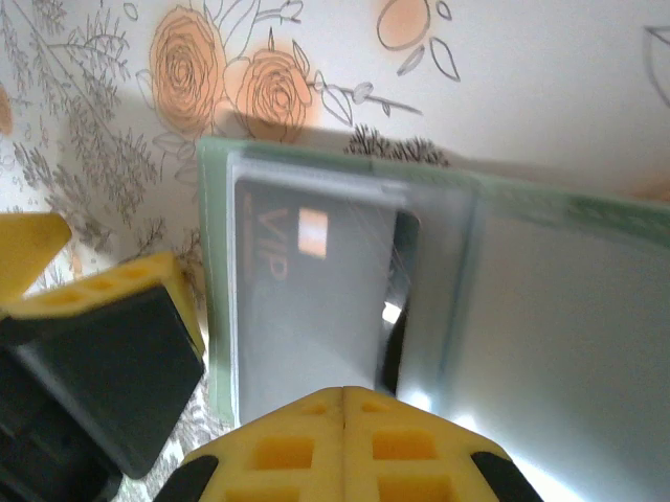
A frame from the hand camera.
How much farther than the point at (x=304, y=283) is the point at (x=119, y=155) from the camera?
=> 52 millimeters
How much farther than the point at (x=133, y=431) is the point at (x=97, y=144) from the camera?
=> 65 millimeters
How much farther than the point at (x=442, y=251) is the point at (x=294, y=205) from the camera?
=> 21 millimeters
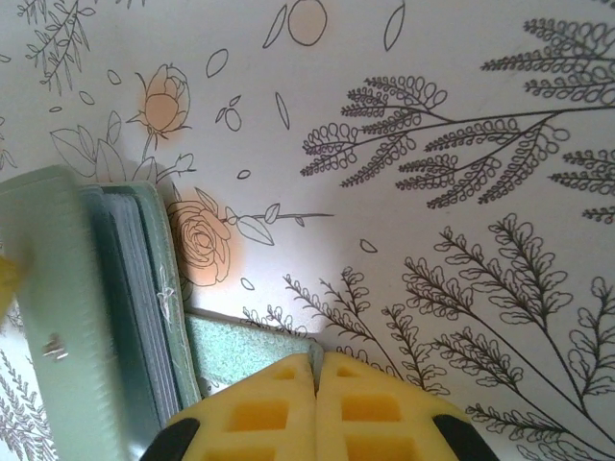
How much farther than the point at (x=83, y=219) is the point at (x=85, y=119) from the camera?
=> 26 millimeters
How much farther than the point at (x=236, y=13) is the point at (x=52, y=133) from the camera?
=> 46 millimeters
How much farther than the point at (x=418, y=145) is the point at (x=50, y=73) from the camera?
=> 51 millimeters
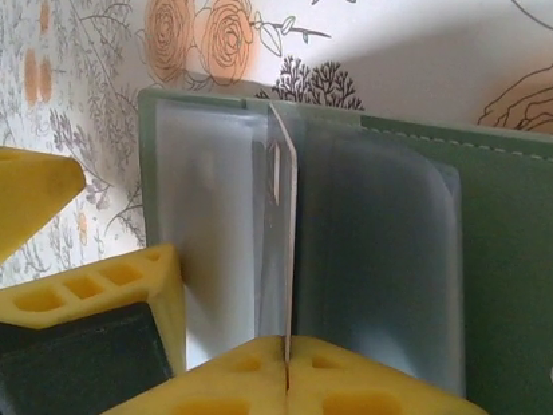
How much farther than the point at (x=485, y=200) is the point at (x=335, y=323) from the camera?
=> 34 millimeters
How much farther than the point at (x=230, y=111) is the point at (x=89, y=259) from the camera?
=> 142 millimeters
